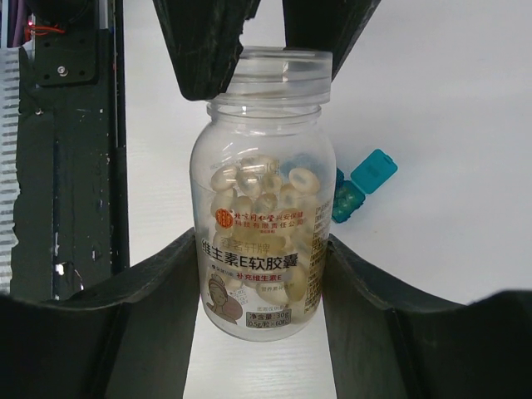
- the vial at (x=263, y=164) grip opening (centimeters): 5
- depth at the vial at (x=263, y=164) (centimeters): 9
